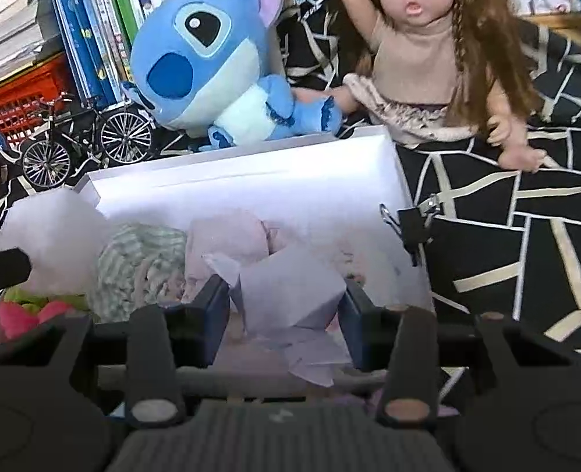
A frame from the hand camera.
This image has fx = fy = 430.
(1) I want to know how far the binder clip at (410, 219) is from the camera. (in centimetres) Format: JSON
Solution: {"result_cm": 25.8}
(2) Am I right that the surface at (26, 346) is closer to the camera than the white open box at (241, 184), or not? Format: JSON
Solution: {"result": true}
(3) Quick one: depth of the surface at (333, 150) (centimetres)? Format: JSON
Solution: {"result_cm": 36.0}
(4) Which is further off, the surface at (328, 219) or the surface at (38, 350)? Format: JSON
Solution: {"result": "surface at (328, 219)"}
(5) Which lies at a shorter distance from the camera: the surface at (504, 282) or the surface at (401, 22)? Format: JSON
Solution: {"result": "surface at (504, 282)"}
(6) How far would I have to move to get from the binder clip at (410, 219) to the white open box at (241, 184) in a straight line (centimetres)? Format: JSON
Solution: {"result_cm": 16.6}
